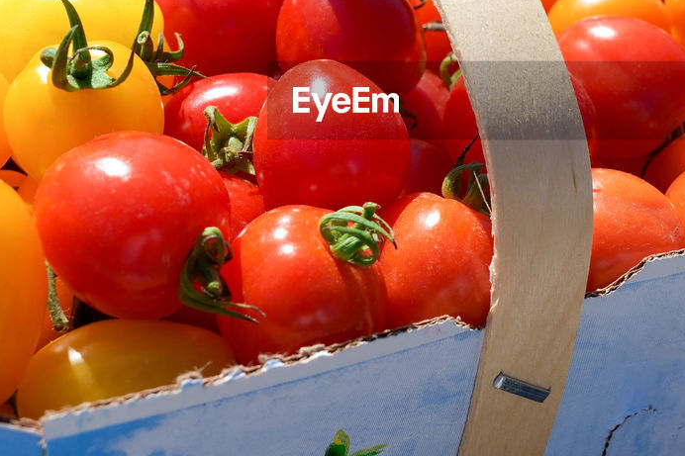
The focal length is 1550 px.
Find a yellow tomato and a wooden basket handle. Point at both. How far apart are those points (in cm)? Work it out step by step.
Yellow tomato: pixel (117, 361), depth ~ 29.8 cm
Wooden basket handle: pixel (493, 86), depth ~ 28.2 cm
Gap across the image ~ 8.9 cm
Depth gap = 29.8 - 28.2 = 1.6 cm
Straight-line distance = sqrt(gap across the image**2 + depth gap**2) = sqrt(8.9**2 + 1.6**2) = 9.0 cm
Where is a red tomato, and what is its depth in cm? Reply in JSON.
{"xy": [128, 221], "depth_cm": 29.8}
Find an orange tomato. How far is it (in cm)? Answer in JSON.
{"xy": [608, 2], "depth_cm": 41.3}
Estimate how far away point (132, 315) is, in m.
0.30
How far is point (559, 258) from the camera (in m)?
0.29
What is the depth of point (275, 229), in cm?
31.1
